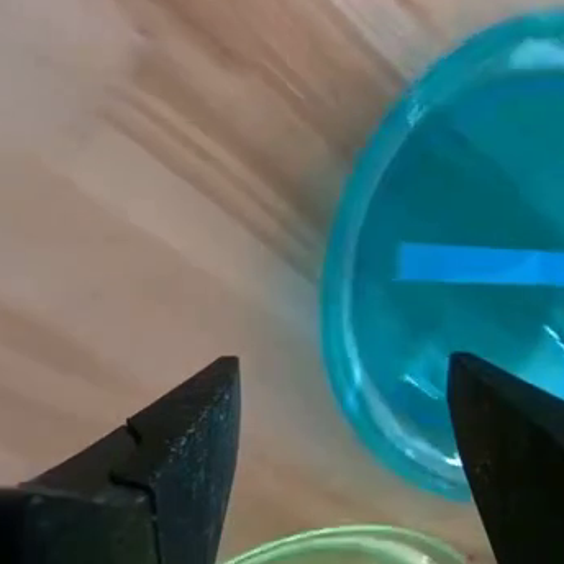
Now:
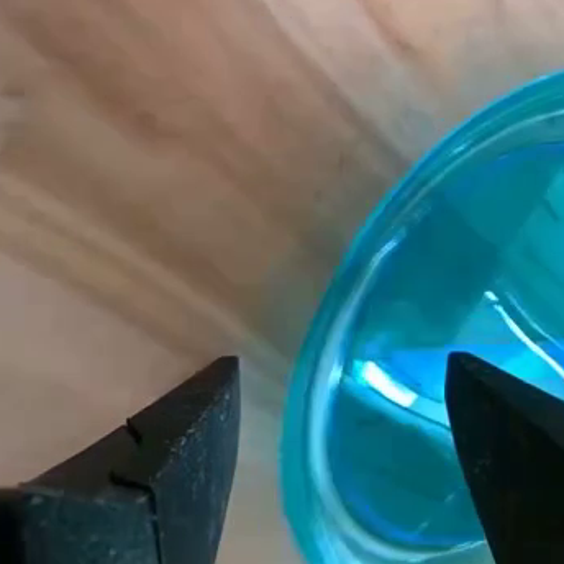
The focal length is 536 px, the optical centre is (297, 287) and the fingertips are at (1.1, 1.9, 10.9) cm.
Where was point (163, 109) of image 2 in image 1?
[237, 43]
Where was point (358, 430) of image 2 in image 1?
[386, 314]
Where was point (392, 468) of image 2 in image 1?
[420, 358]
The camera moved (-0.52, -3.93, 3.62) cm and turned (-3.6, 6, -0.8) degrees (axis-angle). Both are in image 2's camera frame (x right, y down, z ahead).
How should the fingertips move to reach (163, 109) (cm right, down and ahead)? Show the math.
Match in image 1: (237, 43)
Lens distortion: small
Corrected for the turn = (237, 43) rotated by (3.6, -6, 0.8) degrees = (180, -5)
Shift in y = -5 - 109 = -114 px
Pixels from centre = -5 - 287 = -292 px
Depth = (focal length * move down - pixels from centre * move ahead) / shift = (536 * (-3.93) - (-292) * 3.62) / (-114) = (-2106.48 - (-1057.04)) / (-114) = -1049.44 / (-114) = 9.2 cm
Right of the camera = (x - centre x) * depth / focal length = (163 - 297) * 9.2 / 536 = -2.3 cm
Down from the camera = (y - centre y) * depth / focal length = (109 - 287) * 9.2 / 536 = -3.1 cm
From the fingertips = (right, down, depth) - fingertips = (-2.3, -3.1, 9.2) - (1.1, 1.9, 10.9) = (-3.4, -5.0, -1.7) cm
Between the fingers? no
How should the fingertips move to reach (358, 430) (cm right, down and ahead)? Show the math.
Match in image 1: (386, 314)
Lens distortion: small
Corrected for the turn = (386, 314) rotated by (3.6, -6, 0.8) degrees = (329, 281)
Shift in y = 281 - 430 = -149 px
Pixels from centre = 281 - 287 = -6 px
Depth = (focal length * move down - pixels from centre * move ahead) / shift = (536 * (-3.93) - (-6) * 3.62) / (-149) = (-2106.48 - (-21.72)) / (-149) = -2084.76 / (-149) = 14.0 cm
Right of the camera = (x - centre x) * depth / focal length = (358 - 297) * 14.0 / 536 = 1.6 cm
Down from the camera = (y - centre y) * depth / focal length = (430 - 287) * 14.0 / 536 = 3.7 cm
From the fingertips = (right, down, depth) - fingertips = (1.6, 3.7, 14.0) - (1.1, 1.9, 10.9) = (0.5, 1.8, 3.1) cm
Between the fingers? no
